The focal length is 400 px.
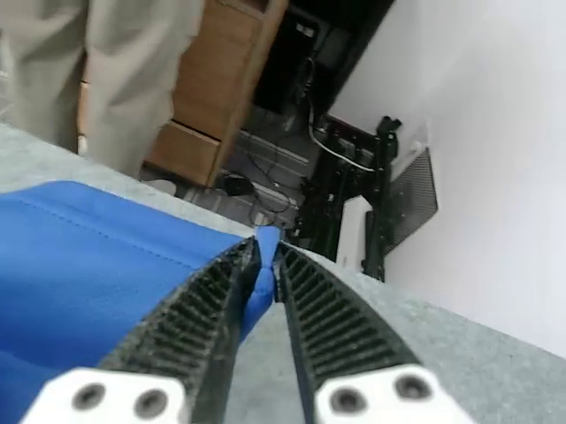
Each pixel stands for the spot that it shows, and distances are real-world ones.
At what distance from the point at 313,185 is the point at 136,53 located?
1.050 m

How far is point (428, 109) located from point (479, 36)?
29.3cm

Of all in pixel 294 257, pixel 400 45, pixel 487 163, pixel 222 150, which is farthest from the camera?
pixel 400 45

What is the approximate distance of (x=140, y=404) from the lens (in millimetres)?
74

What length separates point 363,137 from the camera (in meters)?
1.888

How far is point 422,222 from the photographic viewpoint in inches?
47.90

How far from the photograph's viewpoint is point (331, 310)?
0.335ft

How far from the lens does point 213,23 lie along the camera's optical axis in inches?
41.81

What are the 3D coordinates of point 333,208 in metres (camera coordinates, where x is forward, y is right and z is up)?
(1.556, 0.216, -0.009)

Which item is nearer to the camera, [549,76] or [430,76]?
[549,76]

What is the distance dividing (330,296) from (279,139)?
1.762m

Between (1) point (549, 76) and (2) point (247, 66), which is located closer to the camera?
(1) point (549, 76)

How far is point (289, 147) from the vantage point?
1.827m

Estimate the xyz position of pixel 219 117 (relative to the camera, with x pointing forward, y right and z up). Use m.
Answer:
(1.279, -0.186, 0.283)

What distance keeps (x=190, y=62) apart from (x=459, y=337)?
3.354 ft

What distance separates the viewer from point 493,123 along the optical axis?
1062 mm

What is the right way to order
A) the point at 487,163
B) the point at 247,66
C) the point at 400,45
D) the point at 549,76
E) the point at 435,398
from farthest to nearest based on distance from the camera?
the point at 400,45, the point at 247,66, the point at 487,163, the point at 549,76, the point at 435,398

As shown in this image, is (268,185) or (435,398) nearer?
(435,398)

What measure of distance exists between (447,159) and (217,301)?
1.254 meters

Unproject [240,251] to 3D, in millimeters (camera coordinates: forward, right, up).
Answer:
(132, -12, -15)

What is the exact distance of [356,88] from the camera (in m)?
1.731

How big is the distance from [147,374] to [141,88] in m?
0.770

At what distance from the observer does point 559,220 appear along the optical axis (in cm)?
73.0
